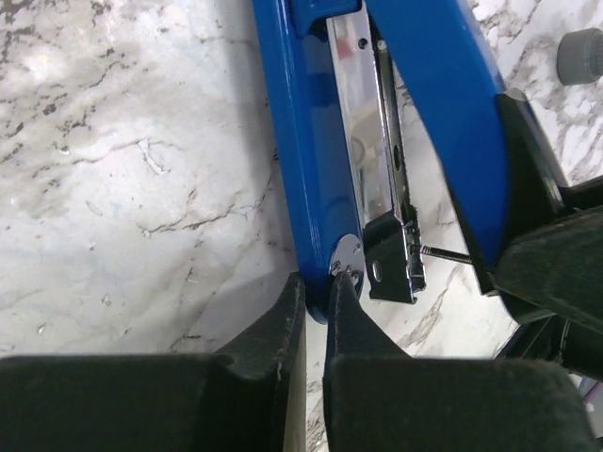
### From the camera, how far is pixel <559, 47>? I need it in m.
0.241 m.

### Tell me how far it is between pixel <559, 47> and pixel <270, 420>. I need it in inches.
~11.3 in

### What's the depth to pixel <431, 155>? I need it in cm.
19.3 cm from the camera.

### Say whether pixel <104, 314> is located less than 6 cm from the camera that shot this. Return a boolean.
False

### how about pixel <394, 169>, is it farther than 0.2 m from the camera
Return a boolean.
False

